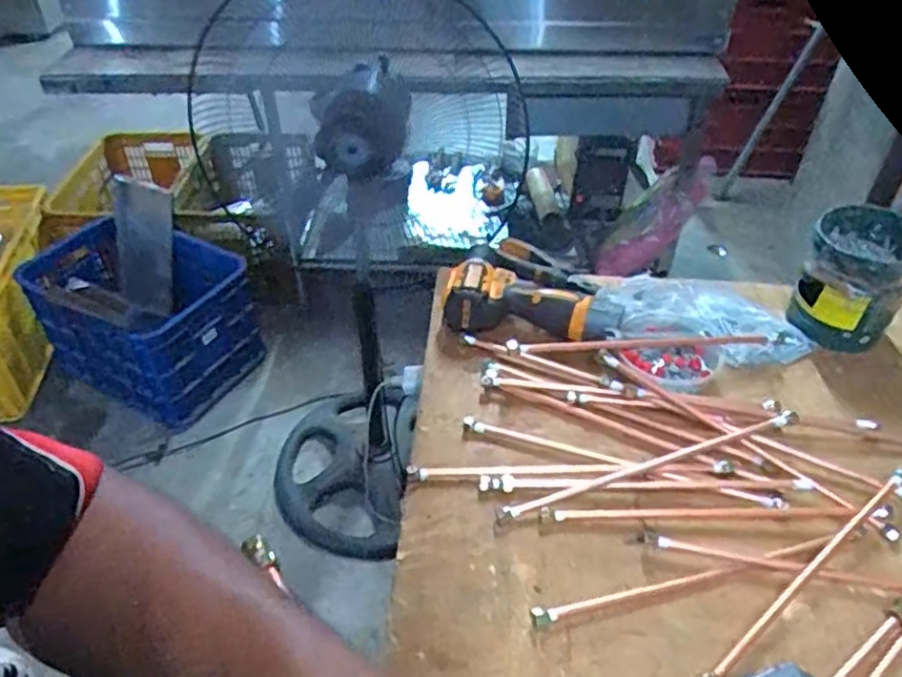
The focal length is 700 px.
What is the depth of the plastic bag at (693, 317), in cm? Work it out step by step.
Edges: (606, 328), (813, 351)
True span ≈ 24.5 cm
Apparent span = √((813 − 606)² + (351 − 328)²) = 208 px
Depth = focal length × true span ÷ apparent span = 700 × 24.5 ÷ 208 = 82.5 cm
